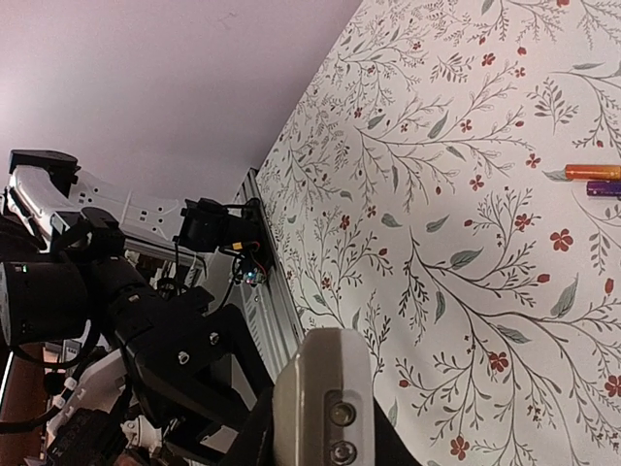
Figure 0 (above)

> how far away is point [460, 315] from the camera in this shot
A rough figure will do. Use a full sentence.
The estimated depth of point [460, 315] from the camera is 24 cm.
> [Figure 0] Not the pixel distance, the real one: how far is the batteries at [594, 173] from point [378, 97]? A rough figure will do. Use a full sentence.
The actual distance between the batteries at [594, 173] and point [378, 97] is close to 30 cm.
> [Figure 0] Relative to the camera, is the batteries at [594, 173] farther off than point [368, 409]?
yep
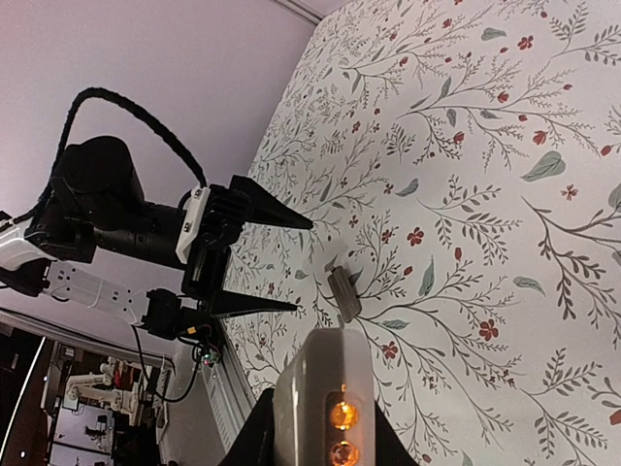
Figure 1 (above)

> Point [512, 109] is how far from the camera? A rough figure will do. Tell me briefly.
Along the camera's viewing axis, point [512, 109] is 21 cm out.
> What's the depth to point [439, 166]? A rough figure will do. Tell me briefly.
Point [439, 166] appears at a camera distance of 27 cm.
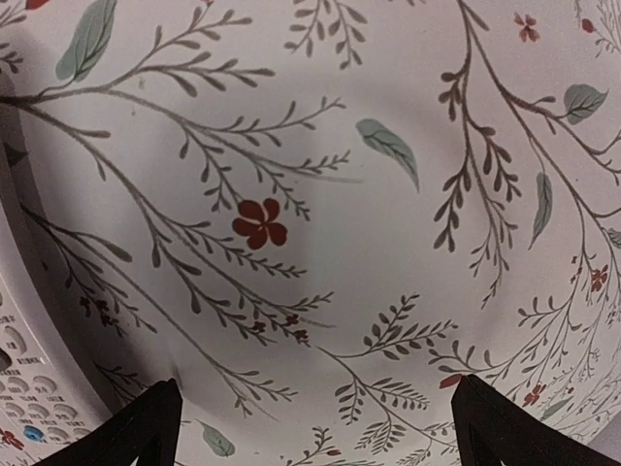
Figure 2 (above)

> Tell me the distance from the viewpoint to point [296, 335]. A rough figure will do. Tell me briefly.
In camera coordinates, point [296, 335] has a depth of 10 cm.
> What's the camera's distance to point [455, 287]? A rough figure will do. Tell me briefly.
In camera coordinates, point [455, 287] has a depth of 10 cm.
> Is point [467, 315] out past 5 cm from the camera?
yep
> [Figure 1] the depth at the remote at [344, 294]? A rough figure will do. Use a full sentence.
From the look of it, the remote at [344, 294] is 31 cm from the camera.
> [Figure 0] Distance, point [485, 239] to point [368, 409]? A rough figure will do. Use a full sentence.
Point [368, 409] lies at a distance from point [485, 239] of about 22 cm.
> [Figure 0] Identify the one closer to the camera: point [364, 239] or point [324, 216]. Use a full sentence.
Comparing point [364, 239] and point [324, 216], the smaller distance from the camera belongs to point [364, 239].
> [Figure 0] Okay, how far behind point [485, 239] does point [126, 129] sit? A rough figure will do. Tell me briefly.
The extra depth of point [126, 129] over point [485, 239] is 39 cm.
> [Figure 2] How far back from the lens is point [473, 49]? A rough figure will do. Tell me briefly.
Looking through the camera, point [473, 49] is about 8 cm away.
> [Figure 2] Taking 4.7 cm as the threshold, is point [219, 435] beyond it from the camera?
yep
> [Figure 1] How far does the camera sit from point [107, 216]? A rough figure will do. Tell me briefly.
The distance between the lens and point [107, 216] is 23 cm.
